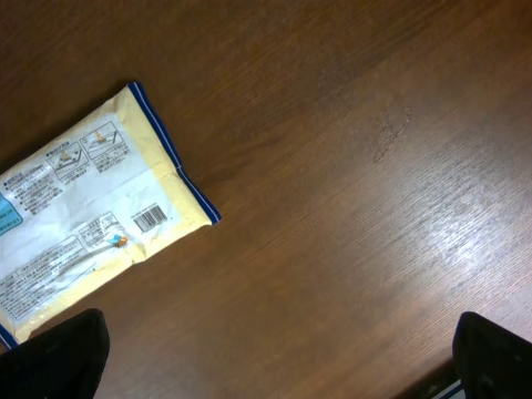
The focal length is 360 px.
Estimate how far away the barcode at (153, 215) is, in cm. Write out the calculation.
True size ≈ 2.4 cm
Edges: (139, 225), (162, 210)
Apparent size = √((162 - 139)² + (225 - 210)²) = 27 px
Distance = focal length × true size / apparent size = 360 × 2.4 / 27 = 32.0 cm
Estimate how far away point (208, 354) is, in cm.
37.2
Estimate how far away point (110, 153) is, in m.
0.30
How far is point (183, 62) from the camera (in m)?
0.31
